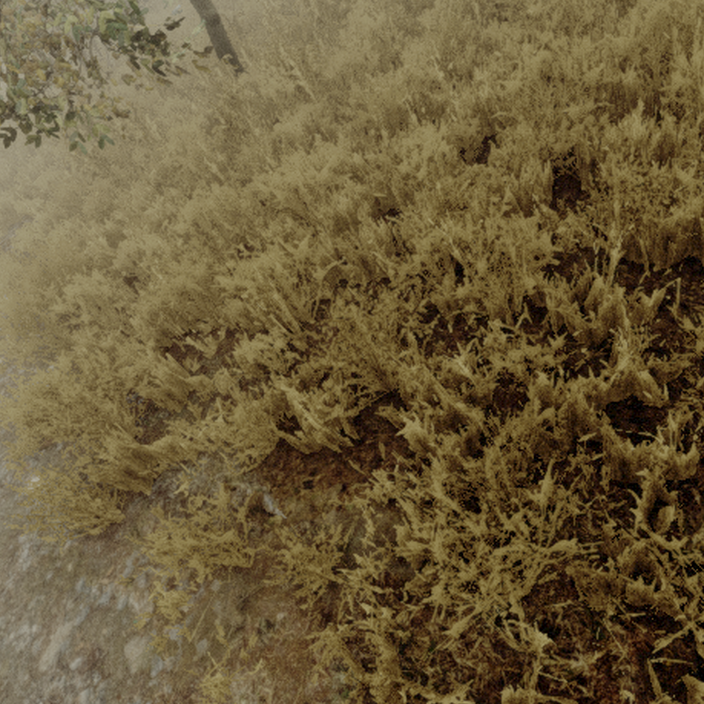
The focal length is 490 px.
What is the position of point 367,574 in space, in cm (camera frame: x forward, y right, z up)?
(234, 8, -108)

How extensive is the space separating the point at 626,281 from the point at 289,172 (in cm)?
257

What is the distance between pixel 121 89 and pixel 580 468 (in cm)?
1034

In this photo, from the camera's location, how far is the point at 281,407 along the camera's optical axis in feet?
10.7

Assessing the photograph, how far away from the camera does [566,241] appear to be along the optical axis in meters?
3.05

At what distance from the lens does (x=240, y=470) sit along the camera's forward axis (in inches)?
123

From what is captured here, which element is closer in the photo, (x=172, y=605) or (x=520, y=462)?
(x=520, y=462)

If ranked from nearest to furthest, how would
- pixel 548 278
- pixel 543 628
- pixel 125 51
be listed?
pixel 543 628
pixel 548 278
pixel 125 51

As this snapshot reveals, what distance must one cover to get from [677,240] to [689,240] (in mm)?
82

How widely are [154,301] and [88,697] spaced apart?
8.50 ft

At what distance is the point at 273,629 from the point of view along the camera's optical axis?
240 cm

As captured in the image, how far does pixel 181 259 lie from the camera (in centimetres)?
447

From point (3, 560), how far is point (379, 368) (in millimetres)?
3005

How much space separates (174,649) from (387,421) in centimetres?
165

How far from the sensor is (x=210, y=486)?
3.14 meters

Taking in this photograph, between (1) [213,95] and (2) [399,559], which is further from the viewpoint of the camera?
(1) [213,95]

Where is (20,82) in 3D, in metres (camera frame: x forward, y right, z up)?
(4.14, -2.65, 2.16)

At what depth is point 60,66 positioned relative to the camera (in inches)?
172

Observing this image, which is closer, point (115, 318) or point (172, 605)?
point (172, 605)

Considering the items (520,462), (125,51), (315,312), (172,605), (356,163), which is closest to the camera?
(520,462)

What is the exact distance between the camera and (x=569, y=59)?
11.2ft

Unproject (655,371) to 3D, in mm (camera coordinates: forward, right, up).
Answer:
(2298, 1468, -99)

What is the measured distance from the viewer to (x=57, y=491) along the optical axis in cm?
282
